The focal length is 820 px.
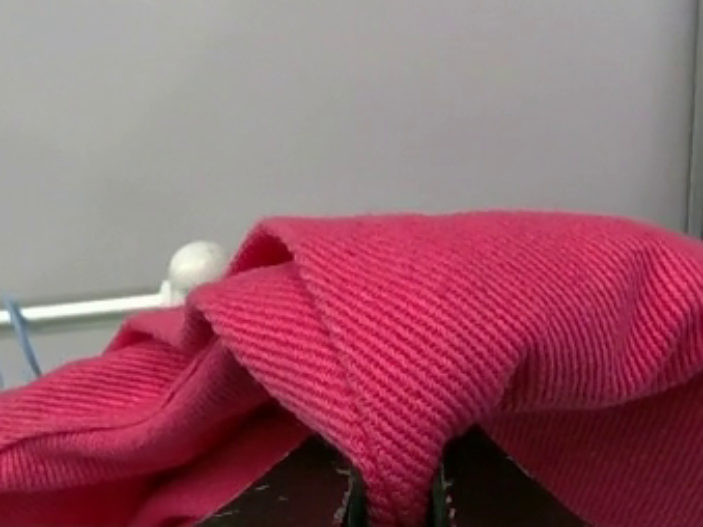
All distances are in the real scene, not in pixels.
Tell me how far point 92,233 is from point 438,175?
354 millimetres

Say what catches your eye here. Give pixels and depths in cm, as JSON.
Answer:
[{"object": "trousers", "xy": [587, 333], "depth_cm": 10.9}]

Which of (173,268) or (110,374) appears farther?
(173,268)

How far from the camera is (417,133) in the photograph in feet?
2.54

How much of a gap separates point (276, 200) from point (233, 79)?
12.7 centimetres

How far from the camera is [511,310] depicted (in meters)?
0.10

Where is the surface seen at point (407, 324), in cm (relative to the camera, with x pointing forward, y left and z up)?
(9.9, -0.7, -0.7)

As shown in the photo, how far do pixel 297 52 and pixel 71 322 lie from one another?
1.259ft

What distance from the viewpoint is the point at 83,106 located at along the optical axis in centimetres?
77.0

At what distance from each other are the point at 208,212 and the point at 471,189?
263 mm

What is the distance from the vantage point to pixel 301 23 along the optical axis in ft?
2.37

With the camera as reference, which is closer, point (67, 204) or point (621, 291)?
point (621, 291)

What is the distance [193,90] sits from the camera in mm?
758

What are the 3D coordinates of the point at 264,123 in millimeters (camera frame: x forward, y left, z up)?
(773, 81, 132)

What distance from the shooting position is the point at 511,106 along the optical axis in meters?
0.76

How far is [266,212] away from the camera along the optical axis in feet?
2.70

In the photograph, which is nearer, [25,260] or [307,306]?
[307,306]

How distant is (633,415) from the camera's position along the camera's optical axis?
131mm
